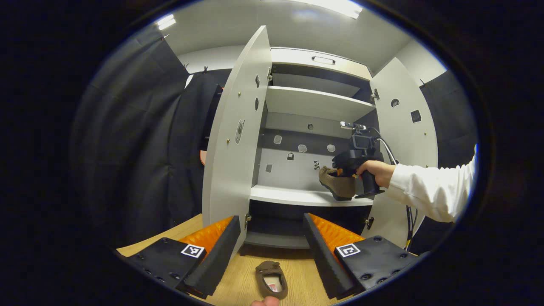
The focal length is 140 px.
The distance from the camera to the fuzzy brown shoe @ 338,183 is 42.9 centimetres.
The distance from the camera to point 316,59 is 53.6 centimetres.
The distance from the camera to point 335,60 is 52.4 centimetres.
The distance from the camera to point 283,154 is 85.4 centimetres.
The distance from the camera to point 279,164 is 85.1 centimetres.
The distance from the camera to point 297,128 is 85.6 centimetres.
